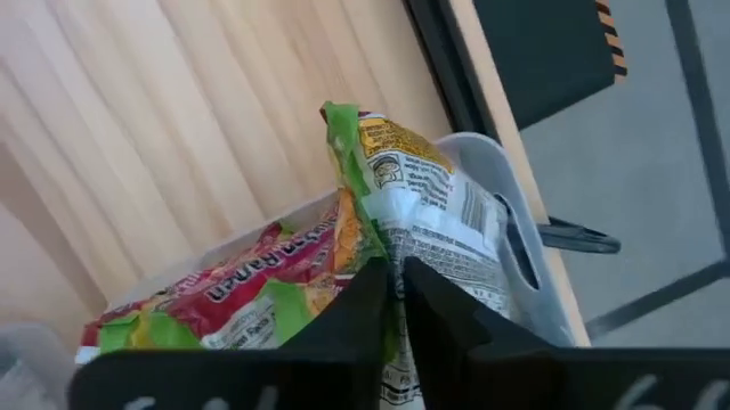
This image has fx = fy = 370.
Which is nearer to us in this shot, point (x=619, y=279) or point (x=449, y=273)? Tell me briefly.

Point (x=449, y=273) is the nearer one.

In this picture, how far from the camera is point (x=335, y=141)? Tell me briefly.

It's 116 millimeters away.

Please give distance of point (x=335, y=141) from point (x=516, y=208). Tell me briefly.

111 millimeters

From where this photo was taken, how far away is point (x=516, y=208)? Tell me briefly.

185 millimeters.

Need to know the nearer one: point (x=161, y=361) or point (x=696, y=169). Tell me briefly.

That would be point (x=161, y=361).

